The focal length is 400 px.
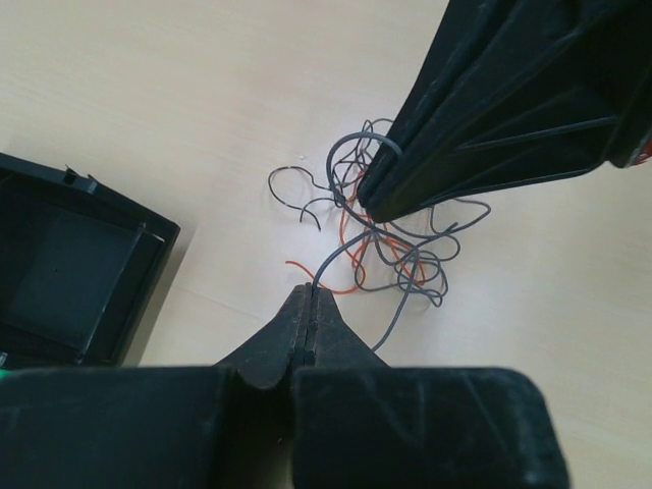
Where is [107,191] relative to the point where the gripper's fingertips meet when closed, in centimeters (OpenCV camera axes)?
(-13.7, -5.4, 10.6)

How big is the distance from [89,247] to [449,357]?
296 millimetres

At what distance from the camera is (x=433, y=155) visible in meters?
0.118

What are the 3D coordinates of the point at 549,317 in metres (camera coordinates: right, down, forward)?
(0.174, 0.053, 0.312)

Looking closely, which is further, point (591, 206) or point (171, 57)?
point (171, 57)

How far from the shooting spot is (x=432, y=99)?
0.114 metres

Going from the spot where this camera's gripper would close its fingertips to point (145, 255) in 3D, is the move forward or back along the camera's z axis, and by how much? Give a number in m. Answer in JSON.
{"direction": "forward", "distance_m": 0.130}

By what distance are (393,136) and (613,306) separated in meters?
0.292

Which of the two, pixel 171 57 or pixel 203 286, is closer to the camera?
pixel 203 286

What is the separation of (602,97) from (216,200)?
279 millimetres

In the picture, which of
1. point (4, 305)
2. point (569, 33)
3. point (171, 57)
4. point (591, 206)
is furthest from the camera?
point (171, 57)

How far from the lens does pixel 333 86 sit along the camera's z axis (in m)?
0.361

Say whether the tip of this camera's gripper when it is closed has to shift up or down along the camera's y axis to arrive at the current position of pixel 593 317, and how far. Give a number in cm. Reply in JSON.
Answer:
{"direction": "down", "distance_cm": 3.7}

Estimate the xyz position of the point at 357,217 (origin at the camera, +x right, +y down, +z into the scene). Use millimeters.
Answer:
(23, -27, 325)

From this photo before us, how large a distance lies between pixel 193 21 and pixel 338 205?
0.759ft

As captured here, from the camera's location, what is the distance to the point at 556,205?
1.103ft

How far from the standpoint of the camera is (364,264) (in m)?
0.321

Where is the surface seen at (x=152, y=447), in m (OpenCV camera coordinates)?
(-0.013, 0.015, 0.030)

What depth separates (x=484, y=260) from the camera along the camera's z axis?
1.060ft

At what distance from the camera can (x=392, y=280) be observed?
318 mm

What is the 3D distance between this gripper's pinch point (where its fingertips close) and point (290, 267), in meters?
0.171

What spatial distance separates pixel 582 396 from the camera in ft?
0.977

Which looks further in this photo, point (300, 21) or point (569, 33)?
point (300, 21)

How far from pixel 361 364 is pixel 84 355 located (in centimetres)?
24.6

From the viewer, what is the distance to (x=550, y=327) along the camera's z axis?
310 millimetres

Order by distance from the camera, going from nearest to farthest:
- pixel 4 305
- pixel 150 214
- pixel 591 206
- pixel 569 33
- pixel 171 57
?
1. pixel 569 33
2. pixel 150 214
3. pixel 4 305
4. pixel 591 206
5. pixel 171 57

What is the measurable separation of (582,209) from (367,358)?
0.333 meters
